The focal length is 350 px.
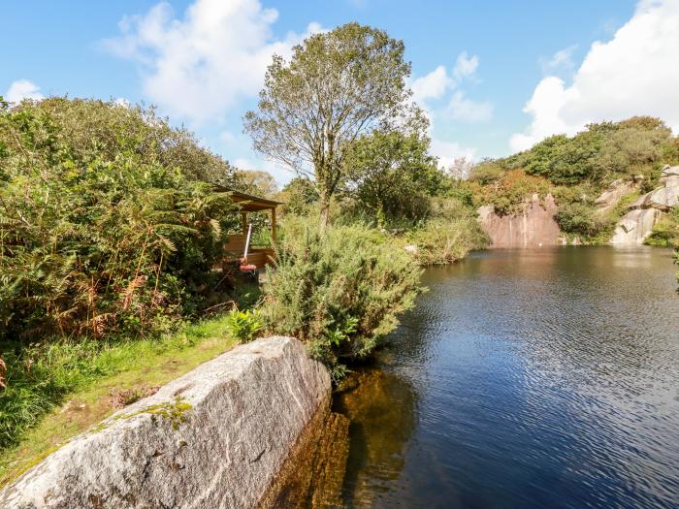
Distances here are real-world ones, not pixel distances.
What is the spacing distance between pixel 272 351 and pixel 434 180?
26.5m

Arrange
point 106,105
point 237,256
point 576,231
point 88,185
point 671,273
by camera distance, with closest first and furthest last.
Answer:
point 88,185, point 237,256, point 671,273, point 106,105, point 576,231

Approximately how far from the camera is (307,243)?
6.49 metres

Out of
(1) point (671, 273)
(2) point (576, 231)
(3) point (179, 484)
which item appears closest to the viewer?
(3) point (179, 484)

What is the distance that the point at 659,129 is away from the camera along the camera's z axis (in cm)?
4475

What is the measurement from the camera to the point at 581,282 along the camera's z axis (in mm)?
15219

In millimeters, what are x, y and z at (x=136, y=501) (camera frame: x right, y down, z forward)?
(-1386, 1687, 2373)

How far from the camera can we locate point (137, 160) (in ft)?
26.0

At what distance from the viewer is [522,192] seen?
130 ft

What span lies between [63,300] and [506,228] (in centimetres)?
4246

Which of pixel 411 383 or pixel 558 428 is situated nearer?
pixel 558 428

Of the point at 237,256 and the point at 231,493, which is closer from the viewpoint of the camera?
the point at 231,493

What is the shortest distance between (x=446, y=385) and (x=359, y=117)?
20.1 metres

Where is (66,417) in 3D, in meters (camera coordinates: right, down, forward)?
(-2.96, 1.76, 3.77)

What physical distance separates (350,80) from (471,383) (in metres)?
20.3

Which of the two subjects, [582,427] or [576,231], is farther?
[576,231]

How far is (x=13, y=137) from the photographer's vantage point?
6.55m

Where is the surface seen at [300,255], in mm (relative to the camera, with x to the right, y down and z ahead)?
(-703, 17, 6227)

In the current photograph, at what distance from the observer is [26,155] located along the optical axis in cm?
641

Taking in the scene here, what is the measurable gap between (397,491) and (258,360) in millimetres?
2106

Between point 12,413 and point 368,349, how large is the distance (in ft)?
16.4

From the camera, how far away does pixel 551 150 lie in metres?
46.9

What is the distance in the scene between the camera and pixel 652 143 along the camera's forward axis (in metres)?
39.5
